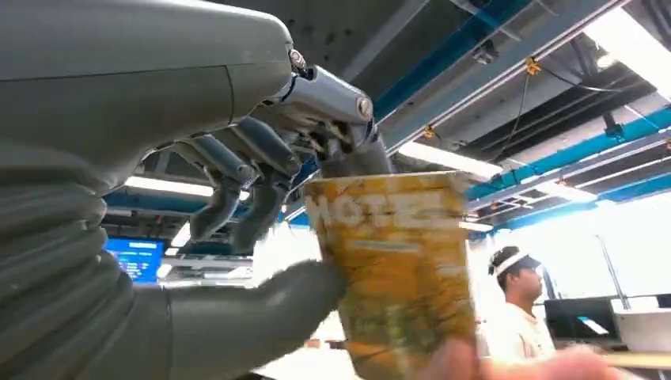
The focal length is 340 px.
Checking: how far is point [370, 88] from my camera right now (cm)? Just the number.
293
